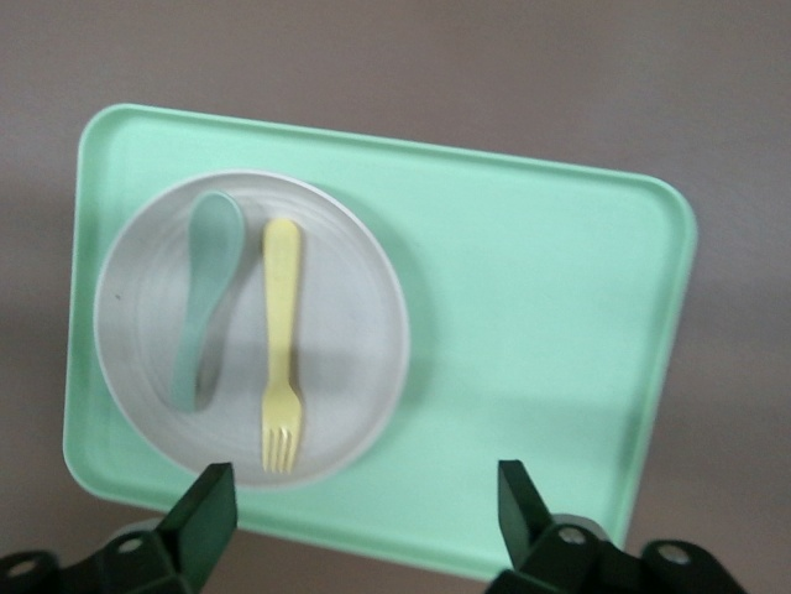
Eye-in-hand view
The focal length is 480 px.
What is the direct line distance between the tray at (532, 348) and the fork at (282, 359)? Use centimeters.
15.7
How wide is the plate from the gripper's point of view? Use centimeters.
19.3
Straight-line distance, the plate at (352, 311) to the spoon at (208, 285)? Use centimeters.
9.1
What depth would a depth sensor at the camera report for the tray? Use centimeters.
29.6
